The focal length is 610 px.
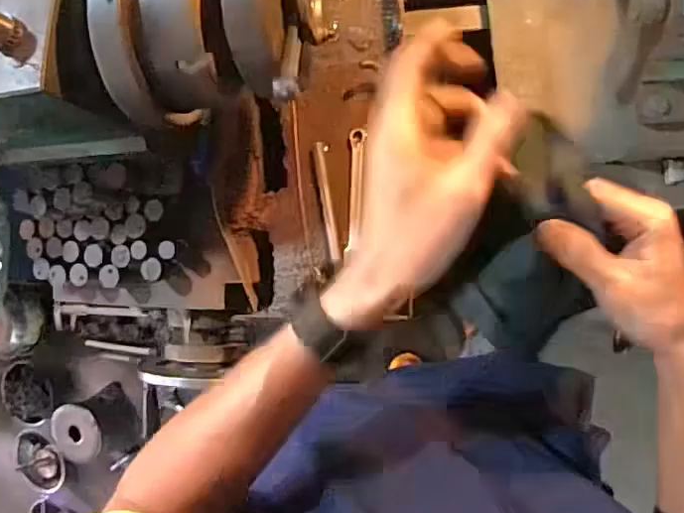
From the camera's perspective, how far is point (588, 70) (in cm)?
60.1

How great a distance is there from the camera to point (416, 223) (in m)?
0.29

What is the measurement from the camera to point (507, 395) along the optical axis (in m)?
0.50

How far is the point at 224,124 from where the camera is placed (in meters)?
0.60

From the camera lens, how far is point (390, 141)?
0.30 meters

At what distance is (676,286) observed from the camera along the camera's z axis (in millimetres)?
311

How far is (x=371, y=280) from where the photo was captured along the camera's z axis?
0.998 feet
